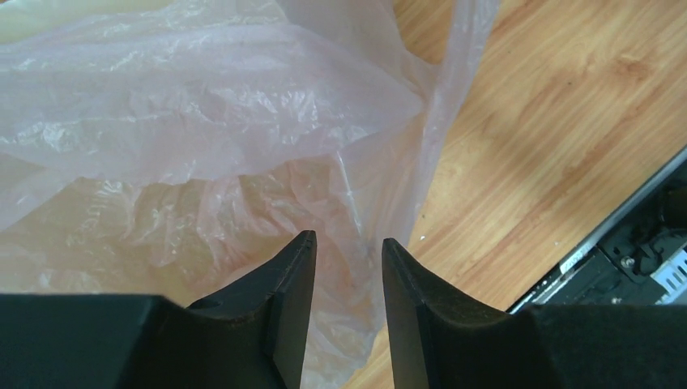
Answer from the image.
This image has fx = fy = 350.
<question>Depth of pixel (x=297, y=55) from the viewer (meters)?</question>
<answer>Approximately 0.146 m.</answer>
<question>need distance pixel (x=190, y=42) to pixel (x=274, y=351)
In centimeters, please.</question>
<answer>About 12.4 cm apart.</answer>
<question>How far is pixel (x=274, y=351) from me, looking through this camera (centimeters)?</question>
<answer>It's about 7.0 cm away.</answer>
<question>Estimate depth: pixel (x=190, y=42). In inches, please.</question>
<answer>I'd estimate 5.4 in.</answer>
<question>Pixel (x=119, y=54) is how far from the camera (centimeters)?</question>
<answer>Estimated at 13.4 cm.</answer>
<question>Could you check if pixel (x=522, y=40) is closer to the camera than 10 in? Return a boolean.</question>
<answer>false</answer>
